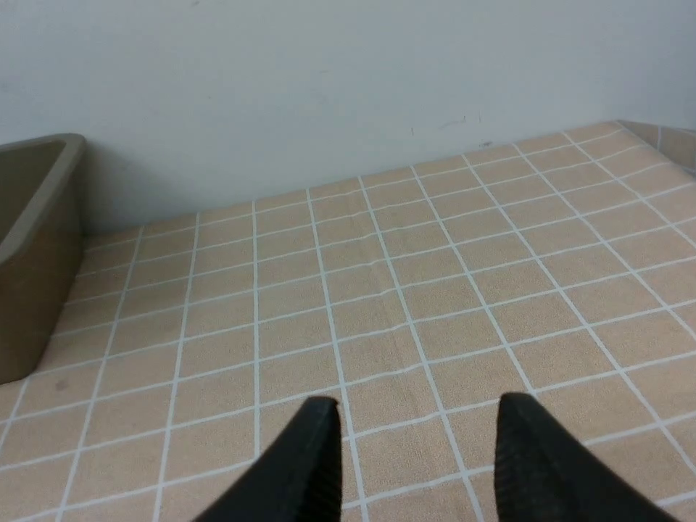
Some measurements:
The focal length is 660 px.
### What's the distance to point 445,61 from the camera position, in cm? Roughly is fine.
Roughly 57 cm.

### Does point 548,402 lie farther from the camera than point 609,149?
Nope

### How far back from the lens is point 305,287, in cm? Roughly is fine.
Maybe 46 cm.

### how far away is point 344,222 from the camera in this shot
Measure in cm. Roughly is fine.
54 cm or so.

### depth of point 391,162
Measure in cm. Roughly is fine.
Approximately 61 cm.

### What's the distance to point 293,148 from the camera position, in cm? Roughly is fine.
Close to 59 cm.

### How far are point 548,402 and point 293,148 from each other, in cm? Roughly is fine.
I'd say 34 cm.

